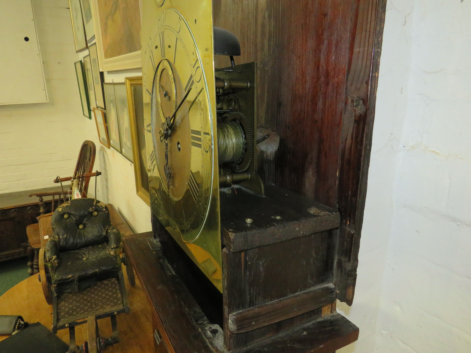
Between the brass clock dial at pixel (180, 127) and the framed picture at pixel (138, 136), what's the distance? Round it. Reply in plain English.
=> The actual distance between the brass clock dial at pixel (180, 127) and the framed picture at pixel (138, 136) is close to 67cm.
